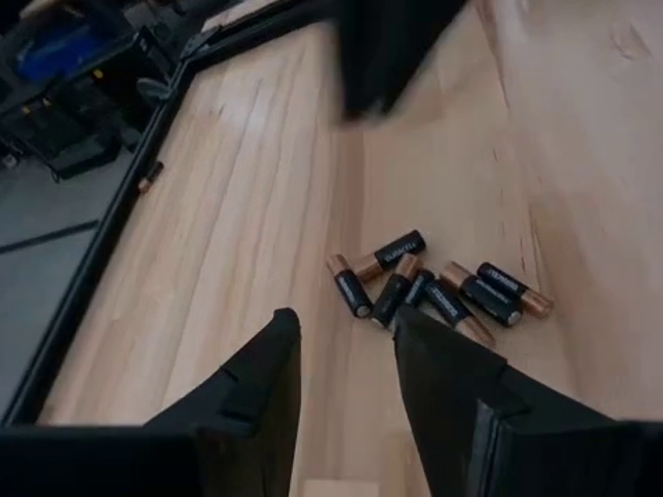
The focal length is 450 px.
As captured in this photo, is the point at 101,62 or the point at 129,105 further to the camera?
the point at 129,105

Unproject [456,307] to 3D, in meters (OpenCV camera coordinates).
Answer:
(0.068, 0.032, 0.251)

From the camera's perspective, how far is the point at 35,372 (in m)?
0.36

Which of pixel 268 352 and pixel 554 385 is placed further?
pixel 554 385

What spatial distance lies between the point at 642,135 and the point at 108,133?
2.77 meters

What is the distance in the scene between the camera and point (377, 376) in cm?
25.9

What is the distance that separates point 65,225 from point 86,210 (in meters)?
0.14

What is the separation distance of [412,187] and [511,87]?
0.12m

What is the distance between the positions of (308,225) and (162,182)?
9.04 inches

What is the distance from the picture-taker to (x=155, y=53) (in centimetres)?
217.3

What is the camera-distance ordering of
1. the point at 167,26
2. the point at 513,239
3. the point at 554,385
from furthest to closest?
the point at 167,26 → the point at 513,239 → the point at 554,385

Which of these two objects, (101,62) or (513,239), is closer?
(513,239)

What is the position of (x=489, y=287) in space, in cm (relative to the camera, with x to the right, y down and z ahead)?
(8.6, 2.2, 25.2)

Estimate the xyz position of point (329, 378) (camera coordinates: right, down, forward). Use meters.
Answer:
(-0.002, 0.079, 0.270)

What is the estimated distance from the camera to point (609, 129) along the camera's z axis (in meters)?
0.30

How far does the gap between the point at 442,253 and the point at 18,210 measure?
3297mm

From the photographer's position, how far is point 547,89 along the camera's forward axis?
34.0 centimetres

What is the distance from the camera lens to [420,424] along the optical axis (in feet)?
0.29

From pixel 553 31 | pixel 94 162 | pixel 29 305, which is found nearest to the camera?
pixel 553 31

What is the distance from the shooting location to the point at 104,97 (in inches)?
89.13

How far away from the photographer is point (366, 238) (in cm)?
32.4

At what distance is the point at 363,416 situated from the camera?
24.7cm

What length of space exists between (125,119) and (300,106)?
2.27 metres
